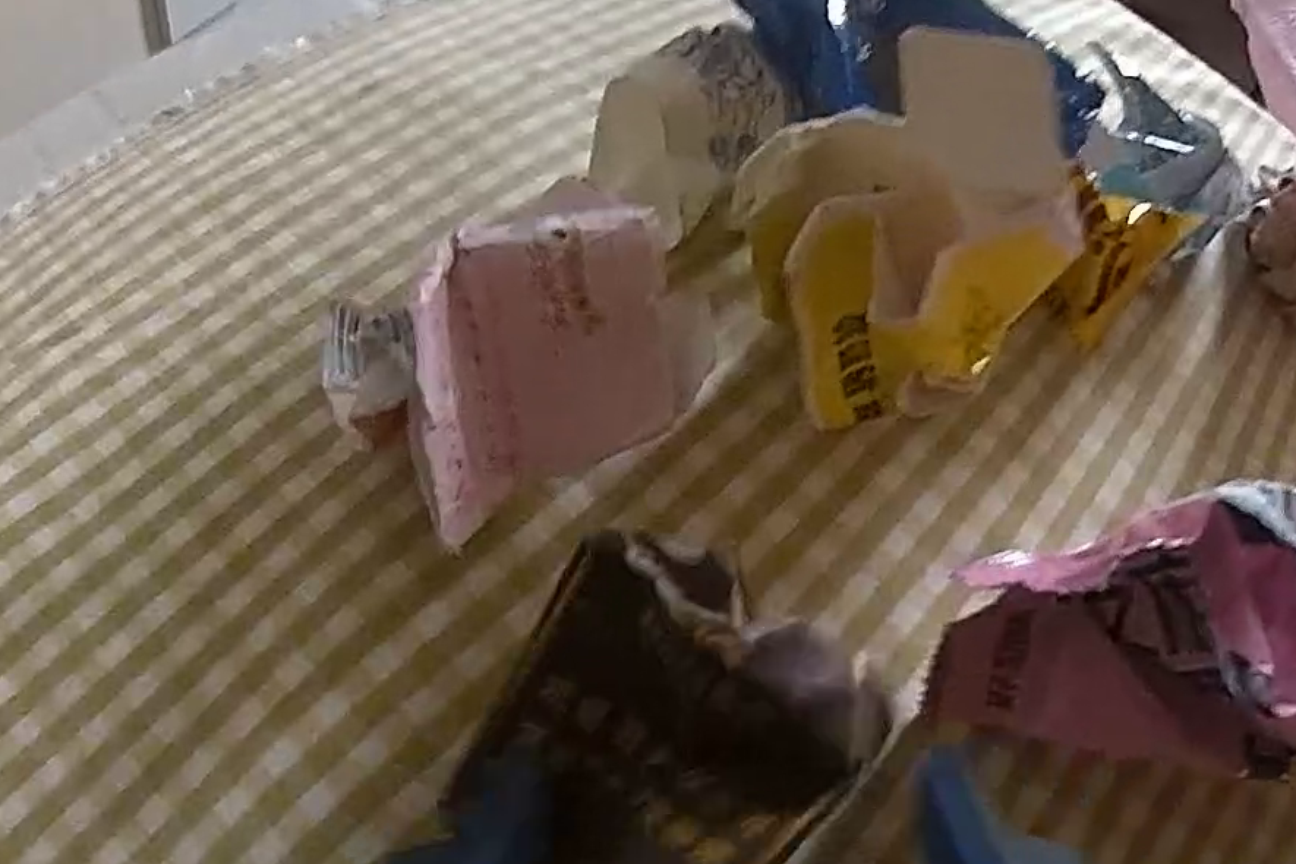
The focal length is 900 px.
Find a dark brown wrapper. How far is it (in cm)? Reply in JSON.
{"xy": [684, 731], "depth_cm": 11.5}
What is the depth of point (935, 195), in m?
0.120
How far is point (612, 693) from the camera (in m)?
0.115
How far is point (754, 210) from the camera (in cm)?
14.2
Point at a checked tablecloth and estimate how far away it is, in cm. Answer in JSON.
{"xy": [157, 555], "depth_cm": 14.3}
